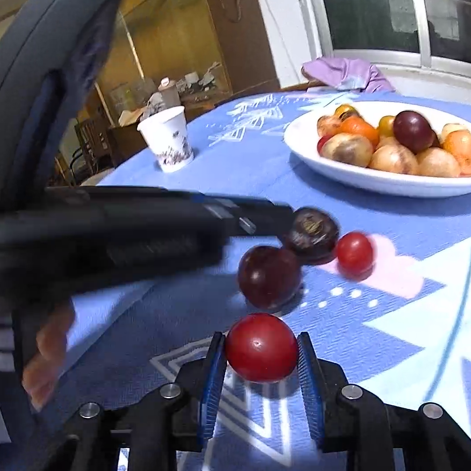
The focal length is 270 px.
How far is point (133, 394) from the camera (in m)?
0.149
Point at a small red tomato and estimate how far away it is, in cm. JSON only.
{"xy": [261, 346], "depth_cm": 11.0}
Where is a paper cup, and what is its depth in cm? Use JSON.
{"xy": [163, 129], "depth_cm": 32.4}
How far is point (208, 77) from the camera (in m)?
1.281
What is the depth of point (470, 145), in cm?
18.6
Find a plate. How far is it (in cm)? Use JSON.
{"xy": [301, 137], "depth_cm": 29.8}
